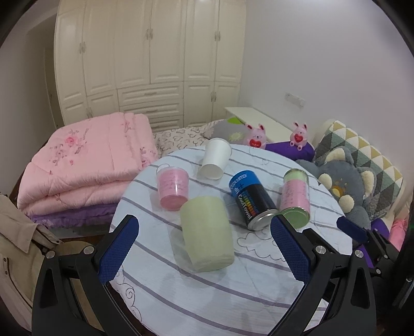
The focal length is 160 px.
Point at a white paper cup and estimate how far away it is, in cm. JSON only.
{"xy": [215, 159], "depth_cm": 36.0}
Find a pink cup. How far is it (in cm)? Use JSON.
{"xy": [172, 187], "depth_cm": 28.5}
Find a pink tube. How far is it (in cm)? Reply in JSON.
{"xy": [295, 198], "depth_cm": 26.3}
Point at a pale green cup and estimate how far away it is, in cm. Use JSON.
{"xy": [205, 236], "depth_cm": 20.3}
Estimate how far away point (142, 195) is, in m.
0.33
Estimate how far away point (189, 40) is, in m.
1.35
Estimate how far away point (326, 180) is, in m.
0.66
